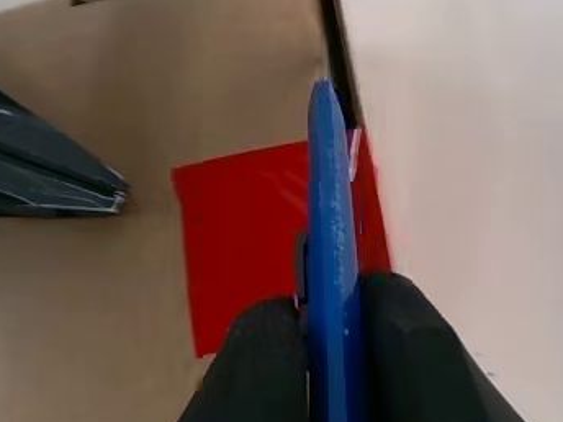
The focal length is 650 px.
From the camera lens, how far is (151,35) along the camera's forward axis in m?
0.151

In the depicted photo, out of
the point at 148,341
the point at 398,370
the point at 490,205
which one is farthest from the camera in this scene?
the point at 490,205

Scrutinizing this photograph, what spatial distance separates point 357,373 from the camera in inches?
2.83

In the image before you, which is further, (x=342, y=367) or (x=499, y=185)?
(x=499, y=185)

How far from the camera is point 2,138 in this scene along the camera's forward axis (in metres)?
0.124

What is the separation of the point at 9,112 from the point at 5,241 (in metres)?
0.033

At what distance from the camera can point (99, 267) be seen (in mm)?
137

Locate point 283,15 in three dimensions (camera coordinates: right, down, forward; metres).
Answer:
(0.000, -0.043, 0.146)

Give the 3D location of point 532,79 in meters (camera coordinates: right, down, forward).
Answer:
(0.076, -0.040, 0.196)

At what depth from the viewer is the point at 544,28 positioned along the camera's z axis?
19.9cm

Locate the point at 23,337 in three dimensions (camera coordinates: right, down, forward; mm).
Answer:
(-55, 27, 137)

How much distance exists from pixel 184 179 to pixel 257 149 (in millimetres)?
17

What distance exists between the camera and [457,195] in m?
0.192

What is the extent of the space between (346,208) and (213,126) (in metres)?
0.058

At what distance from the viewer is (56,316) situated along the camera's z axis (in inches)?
5.36

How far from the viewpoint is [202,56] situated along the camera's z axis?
0.147 m

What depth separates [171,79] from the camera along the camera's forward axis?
0.481 ft

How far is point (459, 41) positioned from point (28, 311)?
14.9cm

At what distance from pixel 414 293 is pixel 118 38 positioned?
10.3cm

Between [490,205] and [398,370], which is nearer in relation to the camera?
[398,370]

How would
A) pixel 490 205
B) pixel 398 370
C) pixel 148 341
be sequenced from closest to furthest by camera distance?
pixel 398 370 < pixel 148 341 < pixel 490 205

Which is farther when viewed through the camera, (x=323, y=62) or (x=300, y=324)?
(x=323, y=62)
